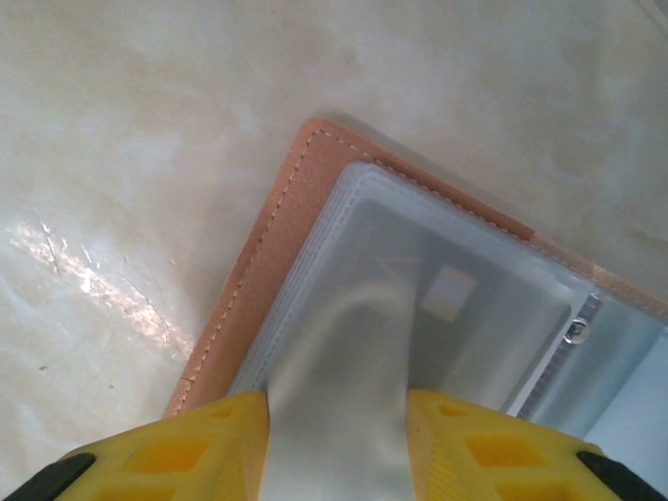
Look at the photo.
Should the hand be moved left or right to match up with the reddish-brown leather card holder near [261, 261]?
Left, that's it.

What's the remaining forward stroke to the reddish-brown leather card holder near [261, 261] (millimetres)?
Approx. 18 millimetres.

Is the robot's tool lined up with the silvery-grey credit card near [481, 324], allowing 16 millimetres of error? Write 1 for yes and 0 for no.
0

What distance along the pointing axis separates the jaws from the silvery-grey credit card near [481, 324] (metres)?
0.012 metres forward.

